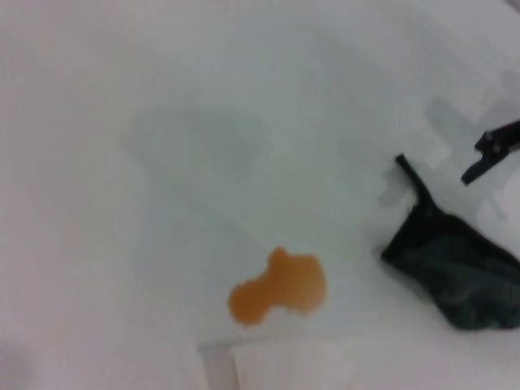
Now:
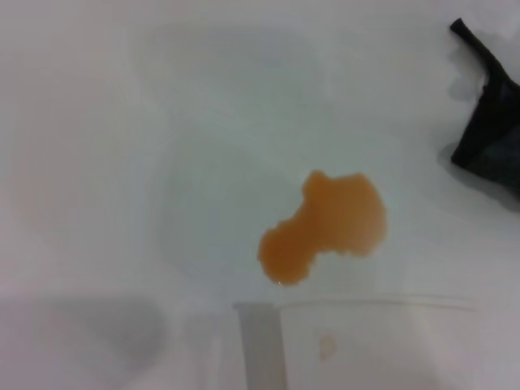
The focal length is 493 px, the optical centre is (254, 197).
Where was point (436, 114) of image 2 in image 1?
[375, 220]
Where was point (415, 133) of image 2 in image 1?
[357, 231]
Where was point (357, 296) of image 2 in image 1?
[297, 345]
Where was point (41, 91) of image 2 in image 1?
[90, 157]
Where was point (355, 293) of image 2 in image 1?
[295, 342]
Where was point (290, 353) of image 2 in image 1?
[240, 377]
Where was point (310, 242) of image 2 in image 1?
[268, 298]
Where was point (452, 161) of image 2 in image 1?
[382, 256]
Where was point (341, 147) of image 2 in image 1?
[301, 232]
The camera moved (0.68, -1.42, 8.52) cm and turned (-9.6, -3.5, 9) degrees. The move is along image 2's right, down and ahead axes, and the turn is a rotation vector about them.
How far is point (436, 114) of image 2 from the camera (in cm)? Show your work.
Match in image 1: (375, 220)
Lens distortion: small
With the camera's turn undone = (375, 220) rotated by (9.6, 3.5, -9) degrees = (404, 115)
Disparity in x = 404 − 436 = -32 px
Pixels from centre = 404 − 254 = 150 px
Depth = (focal length × move right − pixels from centre × move ahead) / disparity = (493 × 0.68 − 150 × 8.52) / (-32) = (335.24 − 1278) / (-32) = -942.76 / (-32) = 29.5 cm
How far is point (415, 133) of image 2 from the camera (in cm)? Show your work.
Match in image 1: (357, 231)
Lens distortion: small
With the camera's turn undone = (357, 231) rotated by (9.6, 3.5, -9) degrees = (387, 129)
Disparity in x = 387 − 415 = -28 px
Pixels from centre = 387 − 254 = 133 px
Depth = (focal length × move right − pixels from centre × move ahead) / disparity = (493 × 0.68 − 133 × 8.52) / (-28) = (335.24 − 1133.16) / (-28) = -797.92 / (-28) = 28.5 cm
